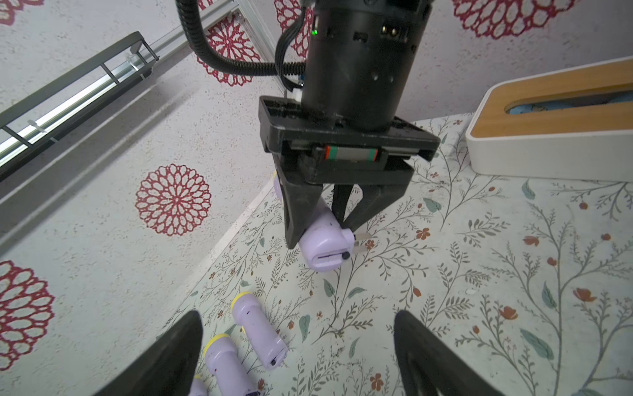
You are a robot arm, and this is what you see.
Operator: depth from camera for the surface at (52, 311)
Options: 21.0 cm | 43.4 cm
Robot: 43.4 cm
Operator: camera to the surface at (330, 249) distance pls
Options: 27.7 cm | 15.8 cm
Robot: 15.8 cm
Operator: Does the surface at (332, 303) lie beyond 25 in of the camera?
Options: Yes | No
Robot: No
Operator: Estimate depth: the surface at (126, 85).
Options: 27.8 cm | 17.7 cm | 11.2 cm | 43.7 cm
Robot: 43.7 cm
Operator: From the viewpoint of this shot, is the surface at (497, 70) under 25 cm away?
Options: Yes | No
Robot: No
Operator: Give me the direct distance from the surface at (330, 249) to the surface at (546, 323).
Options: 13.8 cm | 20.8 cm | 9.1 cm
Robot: 20.8 cm
